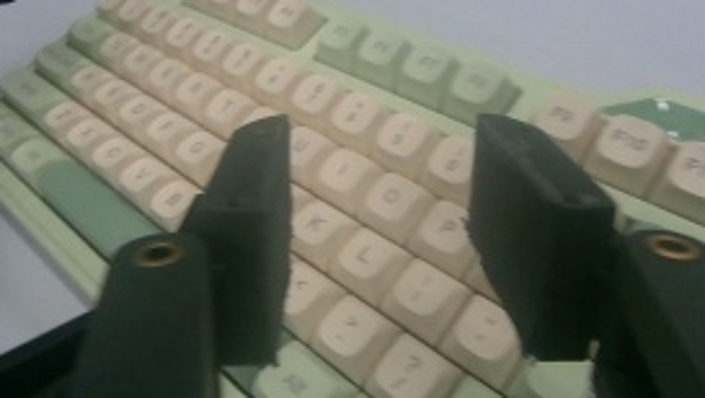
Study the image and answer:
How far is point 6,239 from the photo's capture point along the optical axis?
0.744 ft

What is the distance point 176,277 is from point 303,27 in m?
0.164

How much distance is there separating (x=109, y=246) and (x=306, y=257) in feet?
0.219

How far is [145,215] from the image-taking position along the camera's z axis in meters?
0.188

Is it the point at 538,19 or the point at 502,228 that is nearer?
the point at 502,228

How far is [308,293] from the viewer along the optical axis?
0.502 feet

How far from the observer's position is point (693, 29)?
22.1cm

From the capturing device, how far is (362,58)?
0.193 metres

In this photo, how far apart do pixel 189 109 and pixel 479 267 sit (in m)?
0.123

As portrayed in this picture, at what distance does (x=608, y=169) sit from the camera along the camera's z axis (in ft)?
0.499

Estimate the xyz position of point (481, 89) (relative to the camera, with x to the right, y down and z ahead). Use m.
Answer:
(0.040, -0.034, 0.172)

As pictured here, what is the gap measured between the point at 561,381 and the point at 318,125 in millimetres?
106

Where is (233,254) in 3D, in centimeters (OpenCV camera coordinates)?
(-1.7, 0.8, 7.9)

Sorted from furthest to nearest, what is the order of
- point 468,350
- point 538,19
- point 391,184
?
point 538,19 → point 391,184 → point 468,350

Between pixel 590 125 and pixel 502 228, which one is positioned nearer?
pixel 502 228

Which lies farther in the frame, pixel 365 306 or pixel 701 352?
pixel 365 306

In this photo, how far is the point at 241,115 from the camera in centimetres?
19.7

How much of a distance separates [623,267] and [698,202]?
0.280 feet

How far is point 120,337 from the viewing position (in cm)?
6.1

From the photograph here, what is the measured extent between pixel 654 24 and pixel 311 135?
152 millimetres

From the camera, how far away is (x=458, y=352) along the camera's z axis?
5.43 inches

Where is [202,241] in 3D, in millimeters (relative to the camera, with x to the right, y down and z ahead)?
(-20, 6, 77)

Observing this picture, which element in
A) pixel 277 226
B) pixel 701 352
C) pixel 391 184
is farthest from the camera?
pixel 391 184
